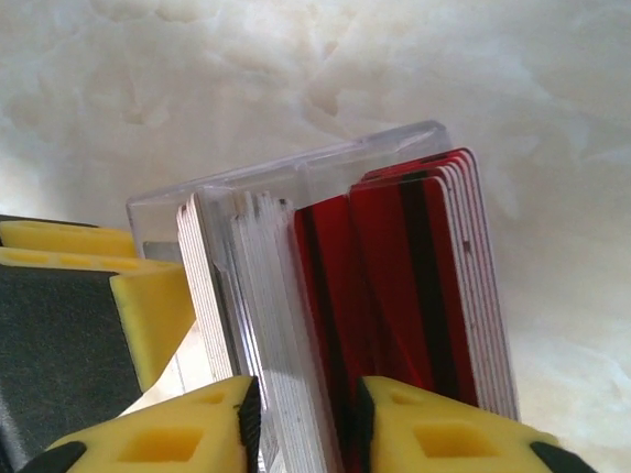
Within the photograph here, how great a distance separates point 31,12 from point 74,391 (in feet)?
0.593

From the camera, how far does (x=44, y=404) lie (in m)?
0.106

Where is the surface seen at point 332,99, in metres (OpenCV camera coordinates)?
(0.006, -0.049, 0.154)

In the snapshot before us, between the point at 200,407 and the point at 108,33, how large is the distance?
173mm

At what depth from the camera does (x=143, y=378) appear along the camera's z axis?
11.9 cm

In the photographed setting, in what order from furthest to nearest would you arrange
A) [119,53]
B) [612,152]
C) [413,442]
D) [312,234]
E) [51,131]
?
1. [51,131]
2. [119,53]
3. [612,152]
4. [312,234]
5. [413,442]

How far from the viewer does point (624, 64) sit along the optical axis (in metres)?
0.123

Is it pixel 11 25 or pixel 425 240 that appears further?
pixel 11 25

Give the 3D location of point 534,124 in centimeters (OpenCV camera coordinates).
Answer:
(6.7, -3.4, 13.4)

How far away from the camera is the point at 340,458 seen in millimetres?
101

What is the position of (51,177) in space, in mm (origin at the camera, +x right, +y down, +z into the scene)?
(-129, -29, 208)

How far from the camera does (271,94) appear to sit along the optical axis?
0.529ft

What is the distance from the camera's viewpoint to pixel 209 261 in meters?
0.111

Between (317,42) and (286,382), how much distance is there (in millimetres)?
115

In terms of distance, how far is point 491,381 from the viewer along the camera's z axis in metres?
0.079

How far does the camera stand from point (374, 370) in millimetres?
98

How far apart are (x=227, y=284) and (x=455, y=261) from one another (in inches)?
2.26

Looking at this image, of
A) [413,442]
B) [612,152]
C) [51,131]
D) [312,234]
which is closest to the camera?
[413,442]

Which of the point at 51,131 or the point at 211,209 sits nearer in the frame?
the point at 211,209

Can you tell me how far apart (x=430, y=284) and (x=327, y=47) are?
4.10 inches

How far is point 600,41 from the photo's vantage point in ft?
0.408

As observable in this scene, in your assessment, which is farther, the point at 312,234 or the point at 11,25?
the point at 11,25

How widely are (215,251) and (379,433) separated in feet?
0.193
